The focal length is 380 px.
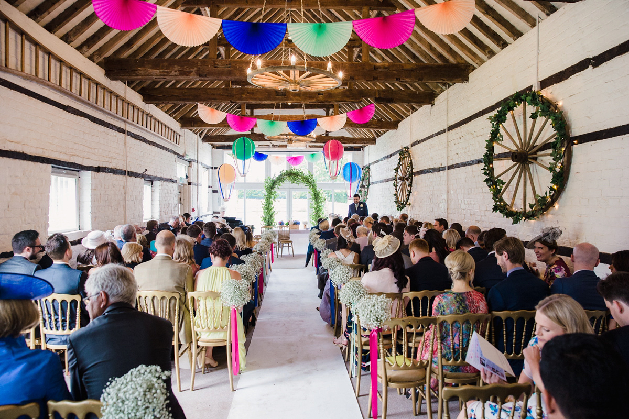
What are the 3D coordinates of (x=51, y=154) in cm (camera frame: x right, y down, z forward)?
(-346, -72, 505)

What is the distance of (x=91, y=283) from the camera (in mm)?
1812

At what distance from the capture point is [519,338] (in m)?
2.62

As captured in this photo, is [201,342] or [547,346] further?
[201,342]

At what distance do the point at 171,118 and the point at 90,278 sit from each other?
9.49 metres

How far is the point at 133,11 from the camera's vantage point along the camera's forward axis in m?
3.76

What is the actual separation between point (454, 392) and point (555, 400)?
467 mm

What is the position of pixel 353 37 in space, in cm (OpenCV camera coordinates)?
(78, -349, 781)

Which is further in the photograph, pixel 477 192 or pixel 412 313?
pixel 477 192

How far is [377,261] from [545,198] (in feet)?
7.49

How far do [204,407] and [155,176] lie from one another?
23.8 feet

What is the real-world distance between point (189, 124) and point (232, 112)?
2.97m

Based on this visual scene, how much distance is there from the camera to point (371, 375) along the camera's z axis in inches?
104

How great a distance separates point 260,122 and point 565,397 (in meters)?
8.20

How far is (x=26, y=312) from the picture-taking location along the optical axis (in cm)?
156

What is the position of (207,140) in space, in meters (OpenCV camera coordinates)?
(-3.89, -2.51, 14.02)

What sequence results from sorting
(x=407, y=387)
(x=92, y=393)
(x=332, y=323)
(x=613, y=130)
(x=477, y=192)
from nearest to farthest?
(x=92, y=393)
(x=407, y=387)
(x=613, y=130)
(x=332, y=323)
(x=477, y=192)

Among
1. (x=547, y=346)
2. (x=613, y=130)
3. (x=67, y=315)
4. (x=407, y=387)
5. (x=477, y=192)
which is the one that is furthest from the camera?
(x=477, y=192)

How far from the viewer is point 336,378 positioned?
346 centimetres

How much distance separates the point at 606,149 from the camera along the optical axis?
3.66 metres

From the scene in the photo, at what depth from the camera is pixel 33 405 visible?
1.30m

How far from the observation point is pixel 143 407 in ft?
4.51

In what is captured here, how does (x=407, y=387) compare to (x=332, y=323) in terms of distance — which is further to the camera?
(x=332, y=323)
